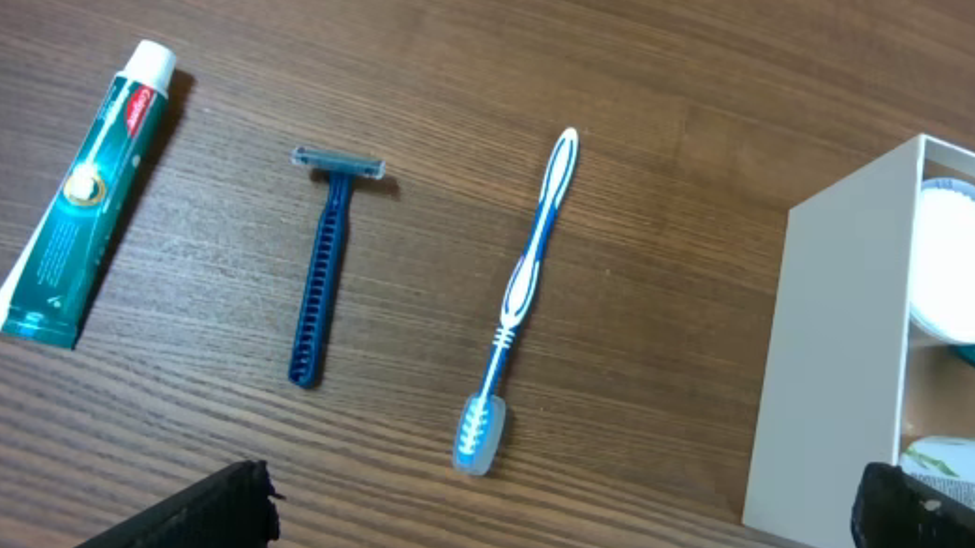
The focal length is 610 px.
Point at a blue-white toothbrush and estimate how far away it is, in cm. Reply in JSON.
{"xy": [480, 429], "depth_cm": 27.5}
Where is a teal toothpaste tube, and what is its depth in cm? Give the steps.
Location: (38, 305)
Edges: (24, 335), (173, 69)
Size in pixels = sqrt((173 - 24)**2 + (335 - 69)**2) = 305 px
Actual size ~ 13.6 cm
Distance from the camera = focal length * actual size / size in pixels = 610 * 13.6 / 305 = 27.2 cm
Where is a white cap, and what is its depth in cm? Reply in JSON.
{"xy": [150, 62], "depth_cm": 28.1}
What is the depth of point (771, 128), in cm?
37.6
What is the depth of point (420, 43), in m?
0.336
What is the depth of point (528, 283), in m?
0.305
